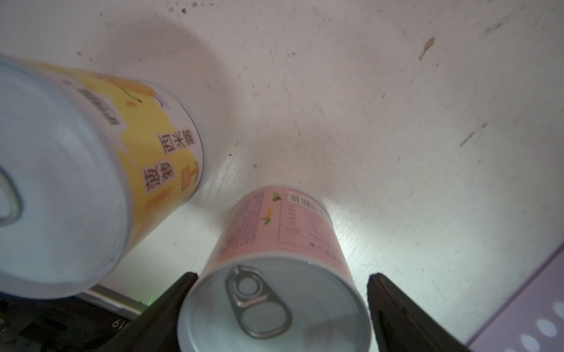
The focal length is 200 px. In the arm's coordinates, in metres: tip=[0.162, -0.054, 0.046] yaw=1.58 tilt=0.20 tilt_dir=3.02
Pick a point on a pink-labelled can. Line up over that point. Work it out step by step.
Pink-labelled can: at (273, 297)
Spot straight below the gripper: (282, 284)
Gap right in the picture ≈ -0.004 m
Gap up in the picture ≈ 0.014 m (measured in the arm's xy plane; from this camera angle, the point appears below the landing spot)
Picture right, in the arm's axes = (cos(yaw), sin(yaw)) = (cos(1.58), sin(1.58)) = (-0.009, 1.000)
Picture up, in the arm's axes = (-sin(yaw), cos(yaw)) = (-1.000, -0.009)
Move = gap right · picture right + gap up · picture up = -0.004 · (-0.009, 1.000) + 0.014 · (-1.000, -0.009) = (-0.014, -0.004) m
New position = tip + move = (0.162, -0.054) + (-0.014, -0.004) = (0.148, -0.058) m
Distance to move = √((-0.014)² + (-0.004)²) = 0.015 m
Lined up before the move (within 0.02 m)? 0.015 < 0.02, so yes
